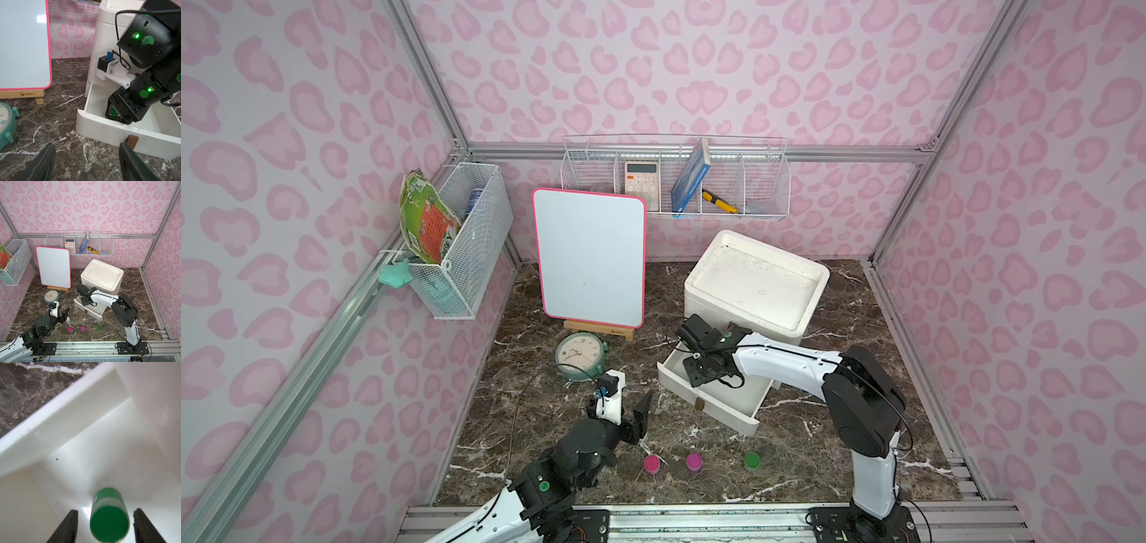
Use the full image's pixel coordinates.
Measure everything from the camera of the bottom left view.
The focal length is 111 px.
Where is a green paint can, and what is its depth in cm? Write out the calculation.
Pixel: (108, 524)
Endpoints: (90, 515), (128, 515)
Size in the image = 128 - 90 = 38 px
Real size ≈ 2.9 cm
Distance from the camera = focal length · real size / size in the image = 111 · 2.9 / 38 = 8.5 cm
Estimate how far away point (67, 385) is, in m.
0.12
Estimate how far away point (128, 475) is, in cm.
12.4
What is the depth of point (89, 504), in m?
0.13
